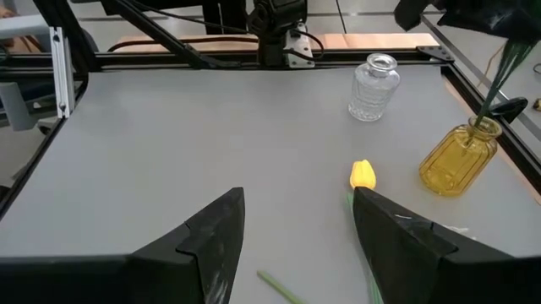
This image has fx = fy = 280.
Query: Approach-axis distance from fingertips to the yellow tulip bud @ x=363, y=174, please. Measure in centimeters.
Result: 23.8 cm.
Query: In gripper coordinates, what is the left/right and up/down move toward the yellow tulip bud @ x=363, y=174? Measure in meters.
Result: Go 0.108 m right and 0.100 m down.
